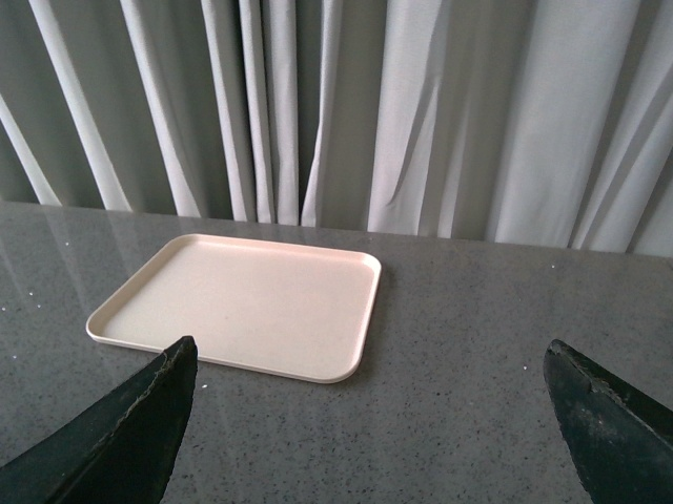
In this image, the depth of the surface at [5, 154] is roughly 70.2 cm.
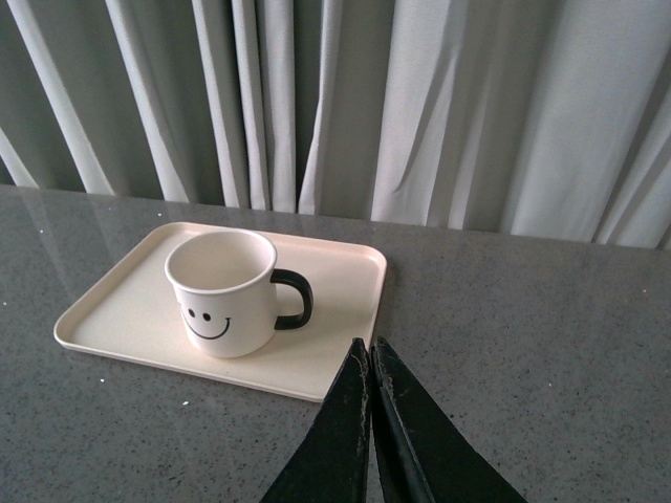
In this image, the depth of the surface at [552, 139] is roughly 46.7 cm.
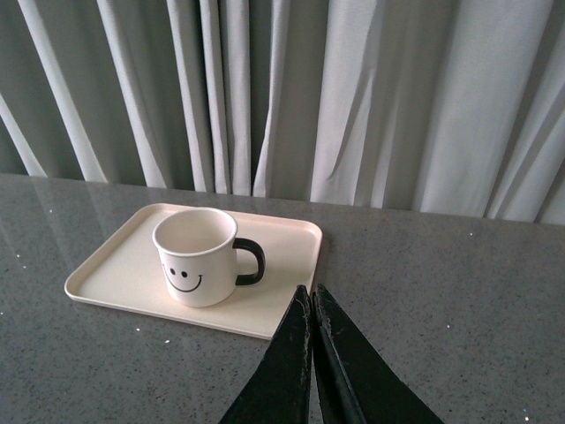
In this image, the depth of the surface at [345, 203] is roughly 61.1 cm.
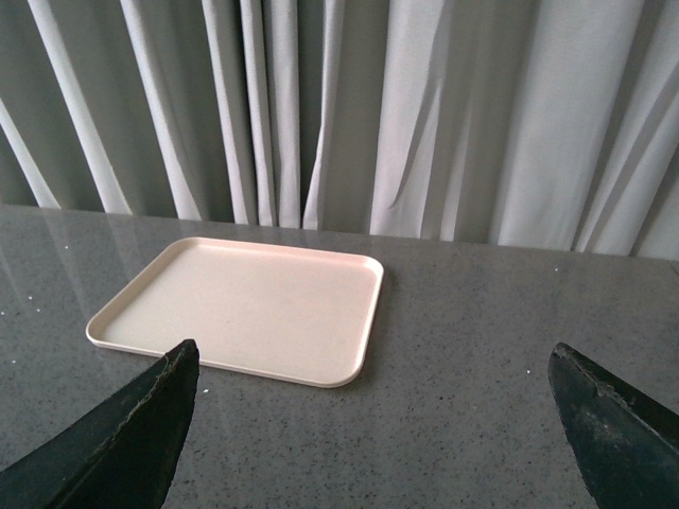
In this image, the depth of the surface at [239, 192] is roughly 64.3 cm.
